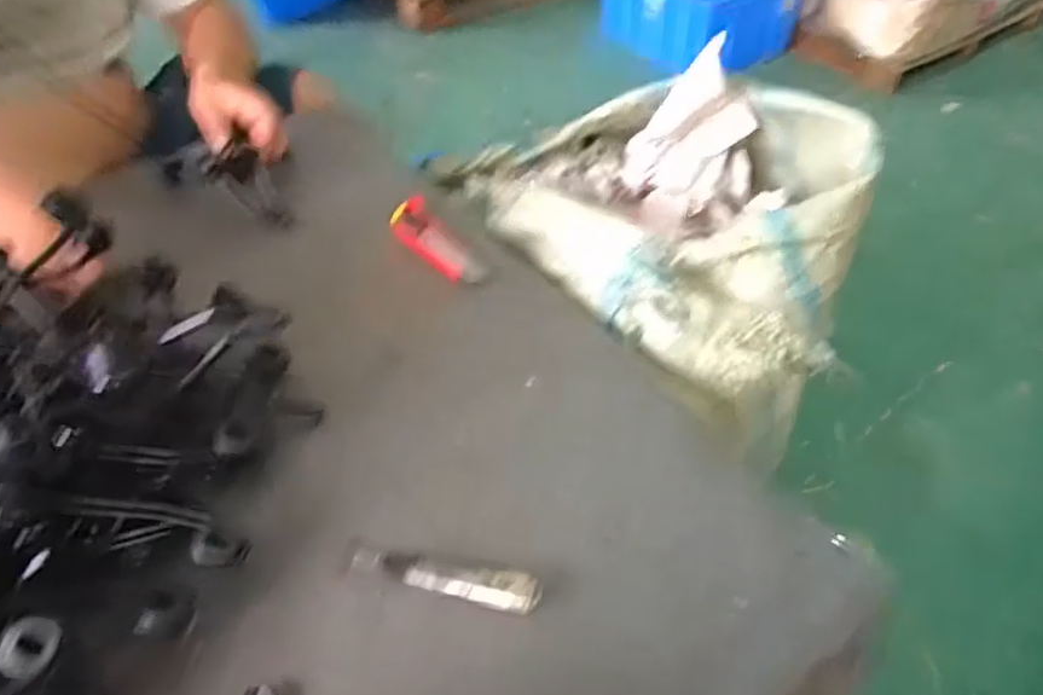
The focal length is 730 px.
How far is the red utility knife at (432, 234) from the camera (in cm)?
80.3
